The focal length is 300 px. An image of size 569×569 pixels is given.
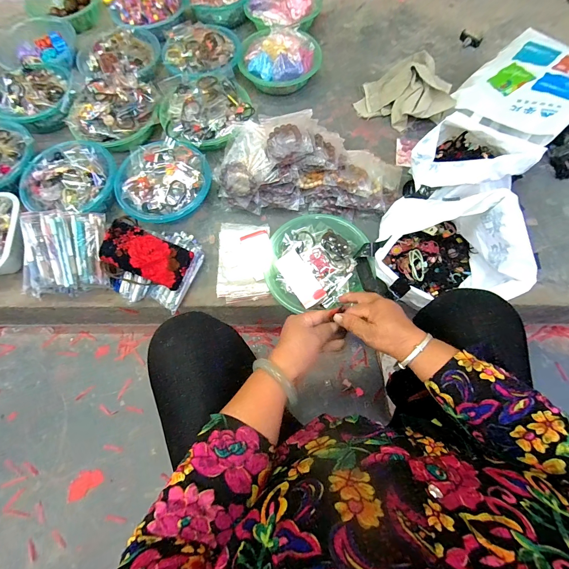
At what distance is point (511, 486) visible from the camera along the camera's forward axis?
0.226 metres

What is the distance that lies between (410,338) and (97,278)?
641mm

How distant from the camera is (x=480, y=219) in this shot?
61.0 centimetres

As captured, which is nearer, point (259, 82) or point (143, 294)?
point (143, 294)

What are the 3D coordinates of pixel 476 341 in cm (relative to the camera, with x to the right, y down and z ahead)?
(28.1, 8.4, 44.4)

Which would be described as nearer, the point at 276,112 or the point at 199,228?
the point at 199,228

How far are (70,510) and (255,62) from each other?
125.1 centimetres

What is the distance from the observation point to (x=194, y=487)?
30.4 cm

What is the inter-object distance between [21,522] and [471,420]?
100.7cm

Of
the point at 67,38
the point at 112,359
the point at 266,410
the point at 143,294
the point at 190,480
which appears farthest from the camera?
the point at 67,38

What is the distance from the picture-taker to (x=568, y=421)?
0.982 ft

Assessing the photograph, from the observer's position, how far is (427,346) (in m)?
0.367

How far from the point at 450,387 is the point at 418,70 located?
2.804ft

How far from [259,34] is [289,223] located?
2.082ft

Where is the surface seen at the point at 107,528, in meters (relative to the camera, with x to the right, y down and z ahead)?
(-0.423, 0.584, 0.724)

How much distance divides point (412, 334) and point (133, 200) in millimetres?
656

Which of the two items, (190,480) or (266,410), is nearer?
(190,480)

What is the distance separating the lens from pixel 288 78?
0.848 m

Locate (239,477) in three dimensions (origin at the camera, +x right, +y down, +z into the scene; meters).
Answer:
(-0.048, 0.201, 0.317)

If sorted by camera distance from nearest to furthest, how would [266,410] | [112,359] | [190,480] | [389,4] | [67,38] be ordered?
[190,480] → [266,410] → [112,359] → [67,38] → [389,4]

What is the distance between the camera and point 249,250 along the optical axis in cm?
73.9

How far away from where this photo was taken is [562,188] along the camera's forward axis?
0.788 m

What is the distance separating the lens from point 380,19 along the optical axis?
1057mm
